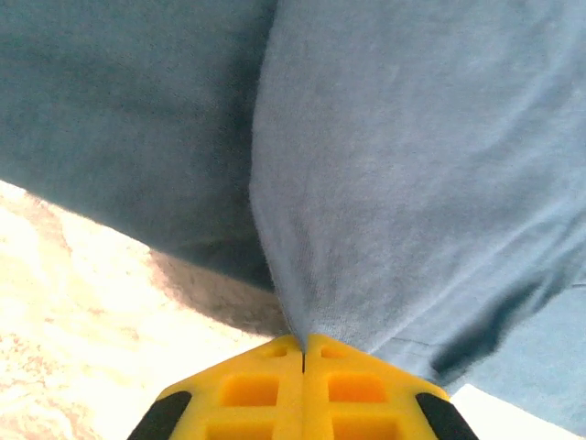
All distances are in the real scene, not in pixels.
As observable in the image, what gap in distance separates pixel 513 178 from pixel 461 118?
3.7 centimetres

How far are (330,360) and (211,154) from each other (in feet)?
0.205

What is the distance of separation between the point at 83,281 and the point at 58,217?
2.2cm

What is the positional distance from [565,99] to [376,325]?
0.108 metres

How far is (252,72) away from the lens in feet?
0.311

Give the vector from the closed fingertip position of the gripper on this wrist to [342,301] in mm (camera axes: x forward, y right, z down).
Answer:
(40, 15, -5)

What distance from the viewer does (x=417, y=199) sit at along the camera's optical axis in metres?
0.130

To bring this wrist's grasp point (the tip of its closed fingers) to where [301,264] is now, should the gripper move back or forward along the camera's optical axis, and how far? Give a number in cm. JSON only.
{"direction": "forward", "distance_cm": 2.6}

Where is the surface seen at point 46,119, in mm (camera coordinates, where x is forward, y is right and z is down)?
(83, -59, -24)

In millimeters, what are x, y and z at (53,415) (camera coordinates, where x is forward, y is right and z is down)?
(125, -86, 69)

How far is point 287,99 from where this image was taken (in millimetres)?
100

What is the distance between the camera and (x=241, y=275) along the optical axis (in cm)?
12.2

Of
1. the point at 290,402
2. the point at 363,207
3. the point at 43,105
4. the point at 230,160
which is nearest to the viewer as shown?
the point at 290,402

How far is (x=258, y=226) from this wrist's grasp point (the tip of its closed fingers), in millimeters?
39

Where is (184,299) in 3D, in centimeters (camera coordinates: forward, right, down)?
(12.1, -3.8, 2.7)

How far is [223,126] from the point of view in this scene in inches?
3.88

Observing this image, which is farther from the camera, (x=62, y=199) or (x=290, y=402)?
(x=62, y=199)

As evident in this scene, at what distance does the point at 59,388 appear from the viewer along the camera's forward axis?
121mm

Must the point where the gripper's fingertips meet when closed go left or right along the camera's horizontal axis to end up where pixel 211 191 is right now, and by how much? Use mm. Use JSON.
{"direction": "left", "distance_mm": 26}

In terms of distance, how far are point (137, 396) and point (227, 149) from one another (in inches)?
3.98

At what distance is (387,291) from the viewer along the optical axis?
0.138m

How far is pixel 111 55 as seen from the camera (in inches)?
3.22

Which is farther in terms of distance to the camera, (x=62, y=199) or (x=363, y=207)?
(x=363, y=207)

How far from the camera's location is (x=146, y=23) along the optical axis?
0.267 ft

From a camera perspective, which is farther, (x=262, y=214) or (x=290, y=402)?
(x=262, y=214)

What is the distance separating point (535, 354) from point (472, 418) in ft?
0.229

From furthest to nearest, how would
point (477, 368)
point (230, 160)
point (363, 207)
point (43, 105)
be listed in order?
point (477, 368)
point (363, 207)
point (230, 160)
point (43, 105)
